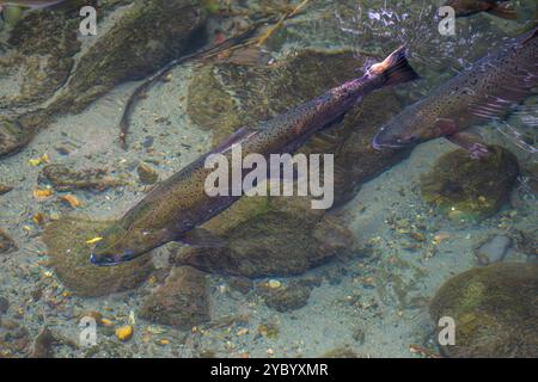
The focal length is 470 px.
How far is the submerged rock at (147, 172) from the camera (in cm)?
538.7
